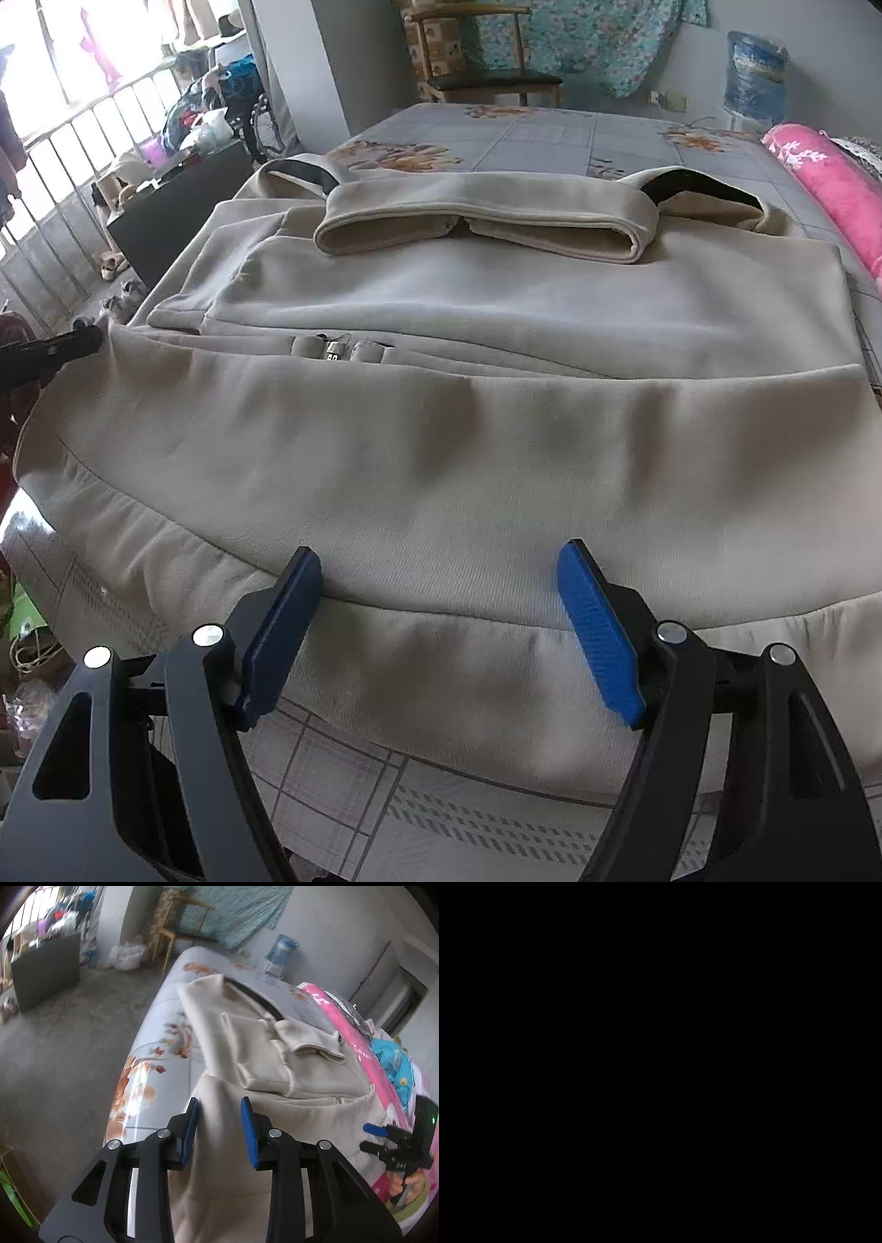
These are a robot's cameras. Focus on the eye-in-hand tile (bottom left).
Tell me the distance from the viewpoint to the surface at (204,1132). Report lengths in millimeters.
The camera is 104 mm from the surface at (204,1132).
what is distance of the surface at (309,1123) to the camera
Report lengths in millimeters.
Approximately 161 mm.
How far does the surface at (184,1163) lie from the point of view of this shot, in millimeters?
Close to 66 mm.
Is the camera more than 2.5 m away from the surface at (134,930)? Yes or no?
no
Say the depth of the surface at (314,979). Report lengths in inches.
74.2 in from the camera.
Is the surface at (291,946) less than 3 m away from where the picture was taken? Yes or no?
yes
